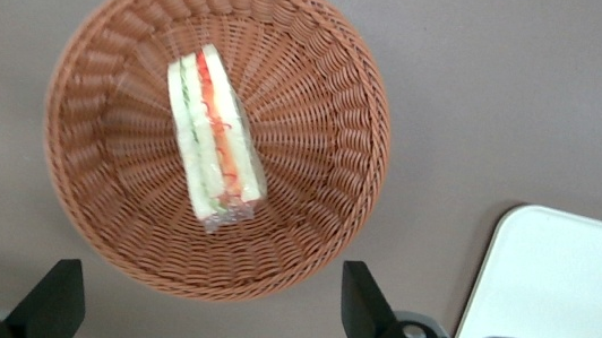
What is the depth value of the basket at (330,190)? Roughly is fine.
Around 410 millimeters.

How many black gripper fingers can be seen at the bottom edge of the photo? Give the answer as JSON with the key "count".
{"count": 2}

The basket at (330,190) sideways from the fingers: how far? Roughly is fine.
Right by 90 millimeters.

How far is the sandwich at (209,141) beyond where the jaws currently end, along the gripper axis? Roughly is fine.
Around 164 millimeters.

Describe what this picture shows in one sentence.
A wrapped sandwich lies in a round brown wicker basket on a grey surface, with a white object with a dark edge at the lower right and black gripper fingers at the bottom.

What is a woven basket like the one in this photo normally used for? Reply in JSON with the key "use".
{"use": "holding or carrying items such as food"}

